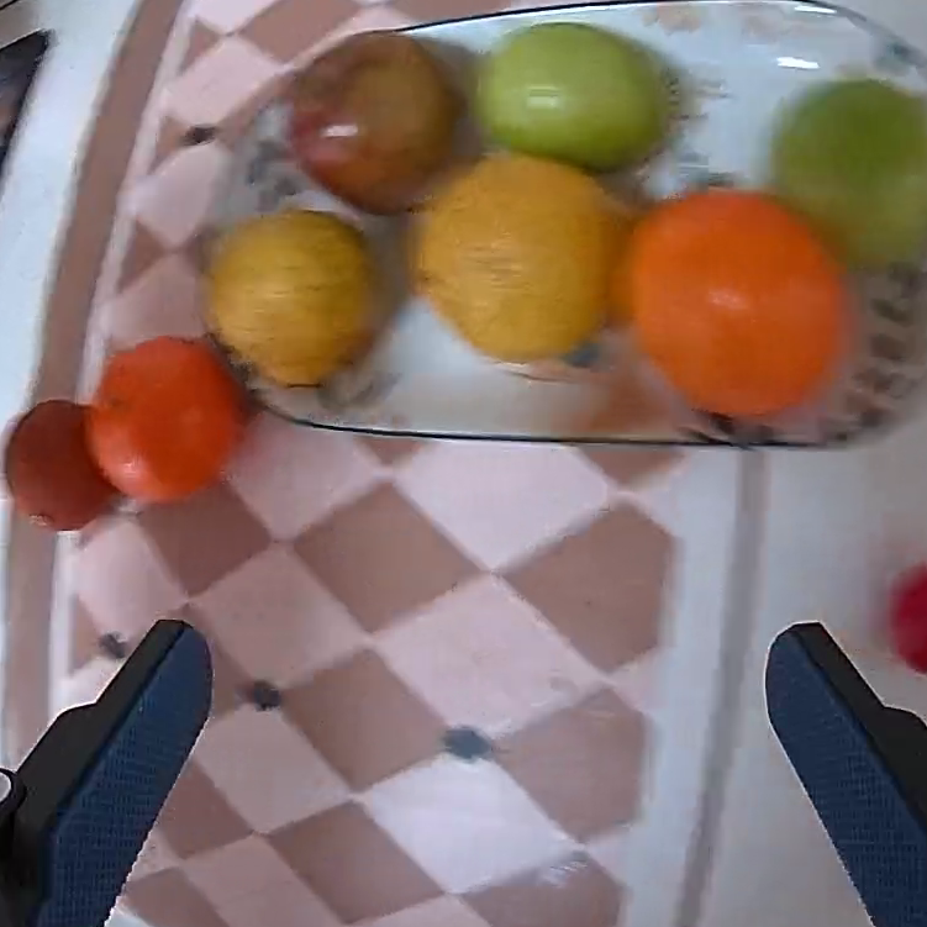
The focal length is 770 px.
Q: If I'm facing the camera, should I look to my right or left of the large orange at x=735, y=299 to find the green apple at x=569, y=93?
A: Right.
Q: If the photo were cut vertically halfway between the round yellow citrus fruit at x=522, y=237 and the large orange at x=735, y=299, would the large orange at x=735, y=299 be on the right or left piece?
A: Right.
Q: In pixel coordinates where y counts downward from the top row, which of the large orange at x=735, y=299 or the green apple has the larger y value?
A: The large orange.
